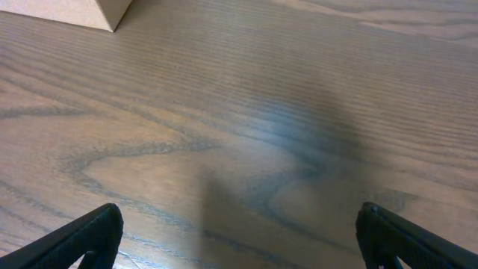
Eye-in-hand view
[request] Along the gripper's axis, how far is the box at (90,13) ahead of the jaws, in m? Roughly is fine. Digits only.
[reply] 0.17
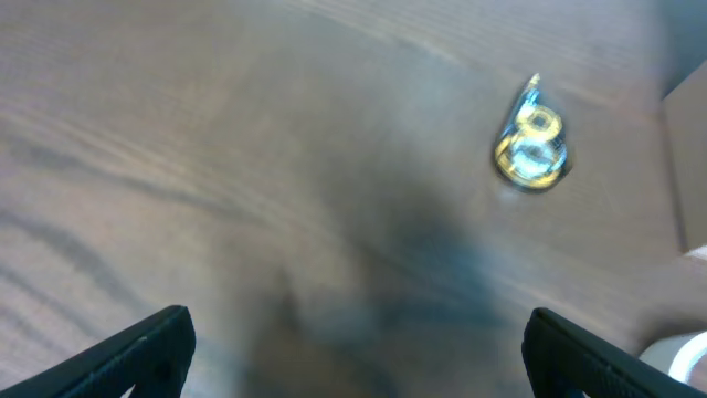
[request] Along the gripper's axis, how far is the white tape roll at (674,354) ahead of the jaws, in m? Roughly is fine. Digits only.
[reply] 0.04
